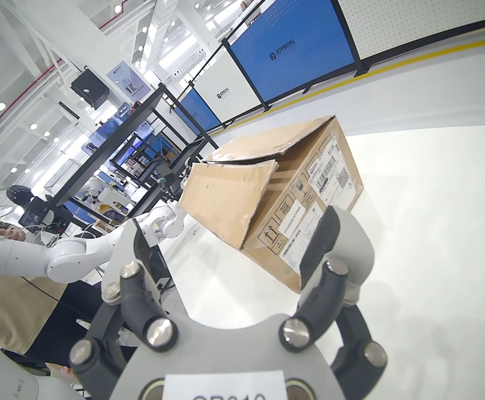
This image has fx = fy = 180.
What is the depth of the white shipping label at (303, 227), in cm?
27.6
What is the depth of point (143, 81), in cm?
362.7
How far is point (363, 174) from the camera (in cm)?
36.8
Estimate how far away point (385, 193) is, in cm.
31.5
